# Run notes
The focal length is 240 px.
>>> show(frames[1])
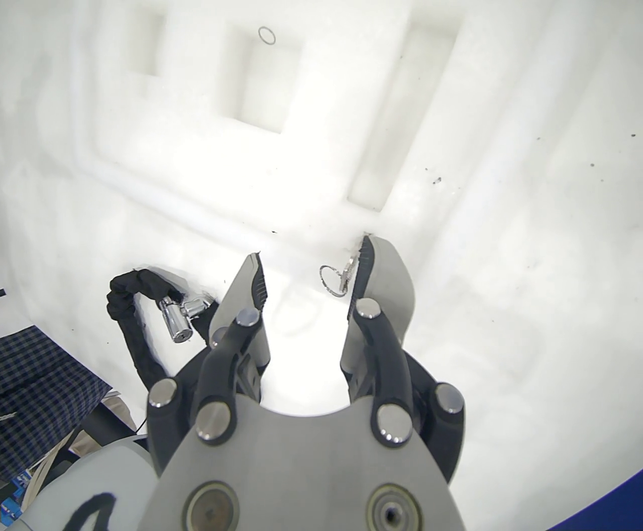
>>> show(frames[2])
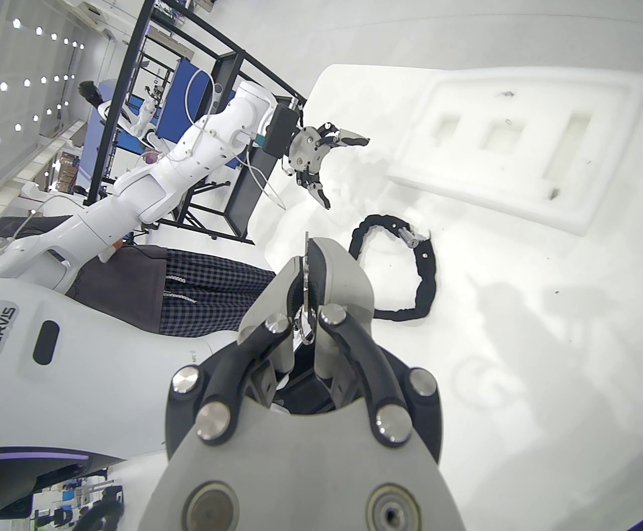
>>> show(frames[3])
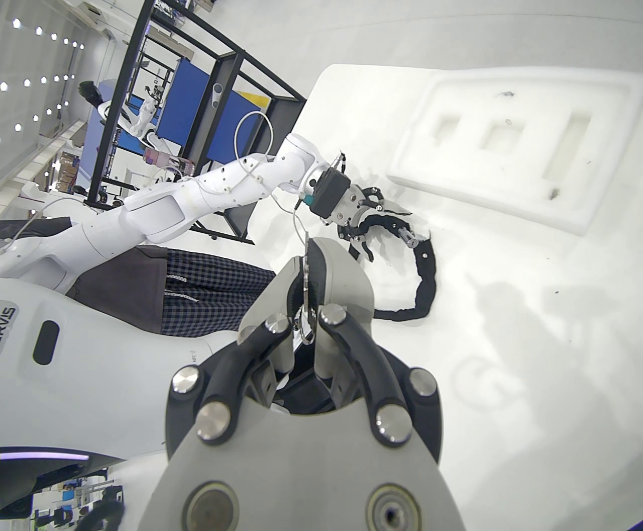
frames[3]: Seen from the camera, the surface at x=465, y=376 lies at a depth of 35.6 centimetres.
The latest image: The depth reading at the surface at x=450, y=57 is 112.0 centimetres.
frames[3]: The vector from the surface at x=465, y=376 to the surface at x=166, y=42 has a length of 575.8 centimetres.
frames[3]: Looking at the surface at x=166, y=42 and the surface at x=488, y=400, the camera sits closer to the surface at x=488, y=400.
